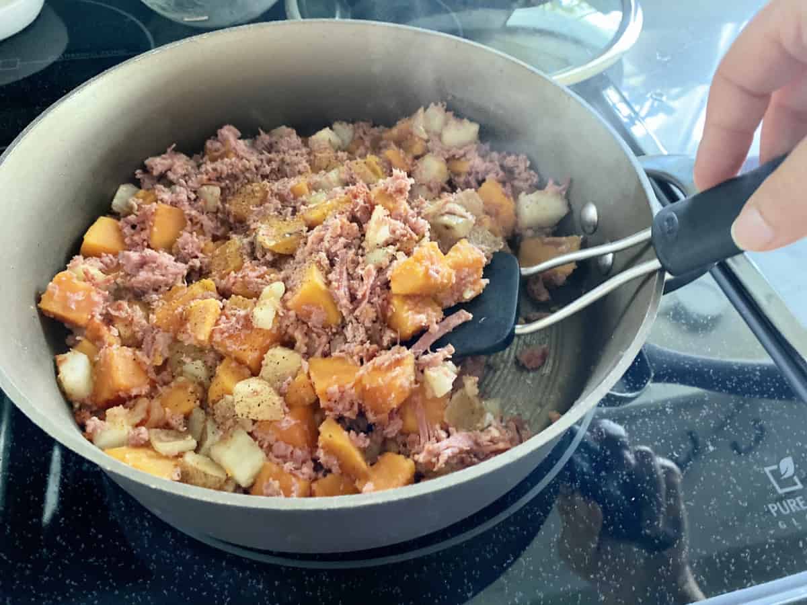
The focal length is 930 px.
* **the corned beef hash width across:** 23.6 centimeters
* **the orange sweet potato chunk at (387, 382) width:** 2.1 centimeters
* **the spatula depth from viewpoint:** 36.2 centimeters
